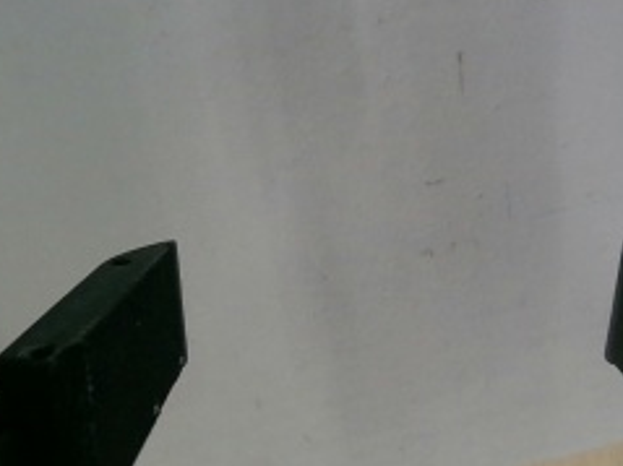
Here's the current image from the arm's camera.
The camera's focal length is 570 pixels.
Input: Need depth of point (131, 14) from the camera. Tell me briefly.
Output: The camera is 181 mm from point (131, 14).
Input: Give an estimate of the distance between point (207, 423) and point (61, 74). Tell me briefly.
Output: approx 141 mm
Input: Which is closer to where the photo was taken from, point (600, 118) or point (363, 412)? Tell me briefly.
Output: That would be point (600, 118).
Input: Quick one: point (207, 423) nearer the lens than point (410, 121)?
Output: No.
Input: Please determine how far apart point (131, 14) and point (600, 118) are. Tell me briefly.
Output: approx 165 mm
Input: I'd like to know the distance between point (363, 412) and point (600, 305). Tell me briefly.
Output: Estimated: 108 mm.
